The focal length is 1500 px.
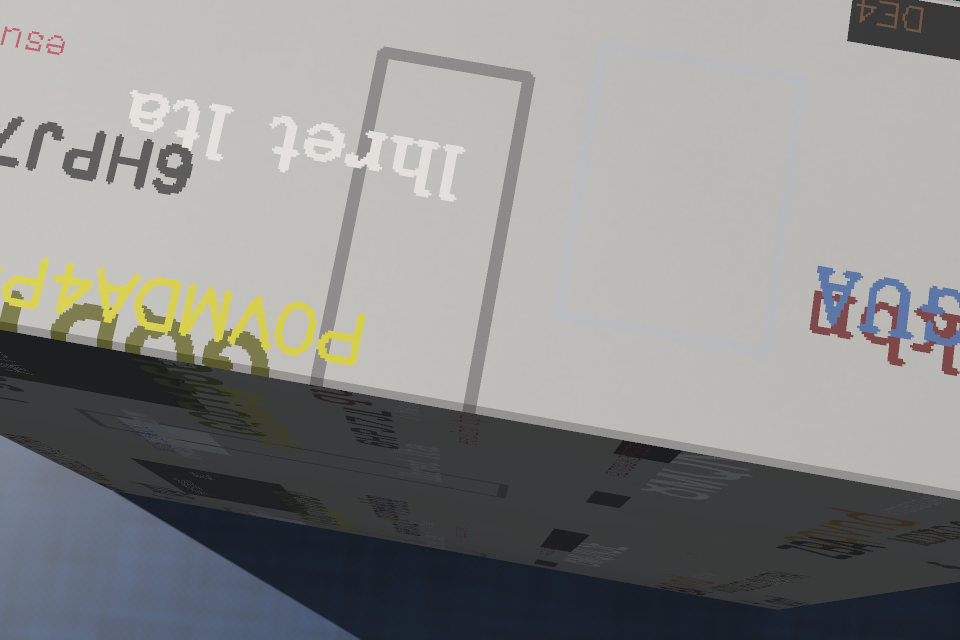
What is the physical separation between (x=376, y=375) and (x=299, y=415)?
0.03 metres

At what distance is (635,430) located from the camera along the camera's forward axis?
0.538ft

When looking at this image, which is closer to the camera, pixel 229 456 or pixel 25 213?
pixel 25 213

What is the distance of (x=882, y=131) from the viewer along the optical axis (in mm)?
172

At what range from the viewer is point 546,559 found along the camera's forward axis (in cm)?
35.1

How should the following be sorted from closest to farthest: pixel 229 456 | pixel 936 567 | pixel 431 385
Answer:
pixel 431 385 → pixel 936 567 → pixel 229 456

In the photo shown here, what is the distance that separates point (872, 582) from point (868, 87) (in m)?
0.12

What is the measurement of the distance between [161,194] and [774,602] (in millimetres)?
231

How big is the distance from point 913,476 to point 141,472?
0.632 feet

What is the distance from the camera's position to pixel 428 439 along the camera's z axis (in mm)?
191

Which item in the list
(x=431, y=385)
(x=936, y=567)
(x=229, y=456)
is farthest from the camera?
(x=229, y=456)

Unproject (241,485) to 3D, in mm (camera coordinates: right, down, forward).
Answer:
(-48, 33, 303)

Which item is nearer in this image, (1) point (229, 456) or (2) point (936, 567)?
(2) point (936, 567)

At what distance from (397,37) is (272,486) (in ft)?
0.46

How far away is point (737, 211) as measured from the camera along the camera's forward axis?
0.17m

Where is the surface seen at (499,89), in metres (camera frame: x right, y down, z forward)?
(0.002, -0.027, 0.172)

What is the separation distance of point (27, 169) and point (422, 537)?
0.653 feet

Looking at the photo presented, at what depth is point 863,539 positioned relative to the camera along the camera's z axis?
0.21 metres

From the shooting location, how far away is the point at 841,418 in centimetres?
16.5

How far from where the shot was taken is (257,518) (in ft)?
1.25

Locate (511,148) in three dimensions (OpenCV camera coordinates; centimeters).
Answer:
(0.4, -2.0, 17.1)

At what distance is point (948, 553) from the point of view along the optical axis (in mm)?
210
